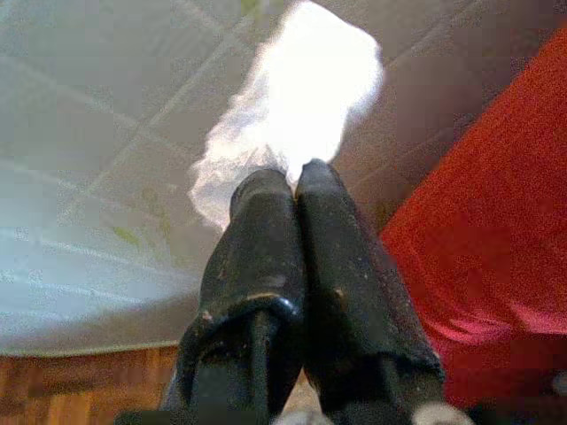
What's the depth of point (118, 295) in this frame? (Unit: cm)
44.4 centimetres from the camera.
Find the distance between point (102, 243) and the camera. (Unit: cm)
That's 34.3 centimetres.
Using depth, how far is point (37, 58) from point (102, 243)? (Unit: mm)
196 millimetres
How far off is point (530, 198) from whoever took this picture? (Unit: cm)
It's about 16.5 centimetres away.
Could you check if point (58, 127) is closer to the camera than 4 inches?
no
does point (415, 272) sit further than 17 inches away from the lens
no
